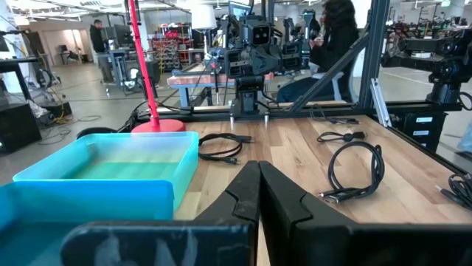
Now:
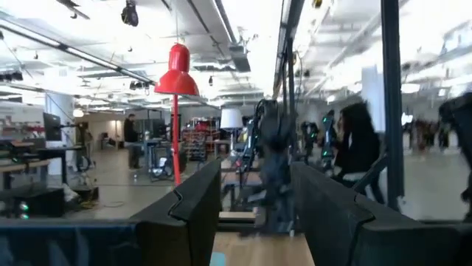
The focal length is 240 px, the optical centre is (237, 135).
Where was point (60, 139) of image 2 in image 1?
[7, 49]
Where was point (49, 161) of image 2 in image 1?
[2, 75]
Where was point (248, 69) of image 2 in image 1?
out of view
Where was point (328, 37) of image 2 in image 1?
out of view
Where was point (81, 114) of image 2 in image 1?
[25, 21]
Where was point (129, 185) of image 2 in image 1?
[102, 100]
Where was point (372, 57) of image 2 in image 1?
out of view
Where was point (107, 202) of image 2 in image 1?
[81, 117]
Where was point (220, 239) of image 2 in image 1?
[196, 127]
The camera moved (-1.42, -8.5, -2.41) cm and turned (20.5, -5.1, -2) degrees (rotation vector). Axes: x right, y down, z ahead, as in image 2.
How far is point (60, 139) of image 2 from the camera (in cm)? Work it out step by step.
Match in image 1: (7, 49)
Lens distortion: small
With the camera's turn undone = (7, 49) rotated by (-20.5, 5.1, 2) degrees = (58, 135)
Shift in y = 135 - 139 = -4 px, too small to triangulate
Estimated depth ≈ 406.3 cm
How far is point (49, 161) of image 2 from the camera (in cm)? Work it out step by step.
Match in image 1: (2, 75)
Lens distortion: small
With the camera's turn undone = (2, 75) rotated by (-20.5, 5.1, 2) degrees = (47, 156)
Shift in y = 156 - 161 = -5 px, too small to triangulate
Estimated depth ≈ 362.4 cm
